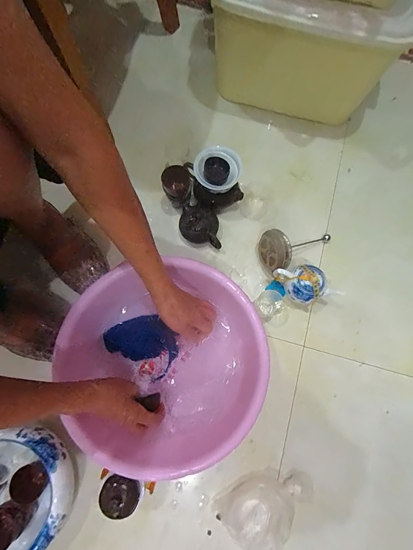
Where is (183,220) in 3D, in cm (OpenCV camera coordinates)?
(-4.7, -11.0, 55.2)

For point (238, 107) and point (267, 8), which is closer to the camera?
point (267, 8)

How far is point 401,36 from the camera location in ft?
1.453

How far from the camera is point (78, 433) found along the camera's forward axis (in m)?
0.410

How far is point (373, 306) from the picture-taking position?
0.553 metres

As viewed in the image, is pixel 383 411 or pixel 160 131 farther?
pixel 160 131

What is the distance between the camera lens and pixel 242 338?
50.4cm

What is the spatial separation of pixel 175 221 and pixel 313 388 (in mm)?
442

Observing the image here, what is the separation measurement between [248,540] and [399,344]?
0.449 m

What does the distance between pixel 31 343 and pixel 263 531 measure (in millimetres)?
523

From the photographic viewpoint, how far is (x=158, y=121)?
0.720 meters

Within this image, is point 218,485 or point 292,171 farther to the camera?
point 292,171

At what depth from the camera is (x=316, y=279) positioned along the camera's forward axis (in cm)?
48.2

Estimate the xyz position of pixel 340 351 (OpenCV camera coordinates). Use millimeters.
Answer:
(271, 154, 539)

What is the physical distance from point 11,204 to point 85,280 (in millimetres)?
185

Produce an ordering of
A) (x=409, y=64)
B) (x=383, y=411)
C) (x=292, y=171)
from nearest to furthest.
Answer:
(x=383, y=411), (x=292, y=171), (x=409, y=64)

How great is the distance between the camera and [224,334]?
0.517m

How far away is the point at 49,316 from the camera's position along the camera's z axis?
0.537 metres

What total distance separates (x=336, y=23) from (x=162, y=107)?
417mm

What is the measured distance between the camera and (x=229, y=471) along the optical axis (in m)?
0.487

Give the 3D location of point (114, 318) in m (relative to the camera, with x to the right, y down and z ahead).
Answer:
(-0.176, 0.084, 0.520)

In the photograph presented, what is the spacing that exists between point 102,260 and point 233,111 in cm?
46.4

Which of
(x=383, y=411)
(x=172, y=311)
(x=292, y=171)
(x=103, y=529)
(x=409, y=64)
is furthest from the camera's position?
(x=409, y=64)
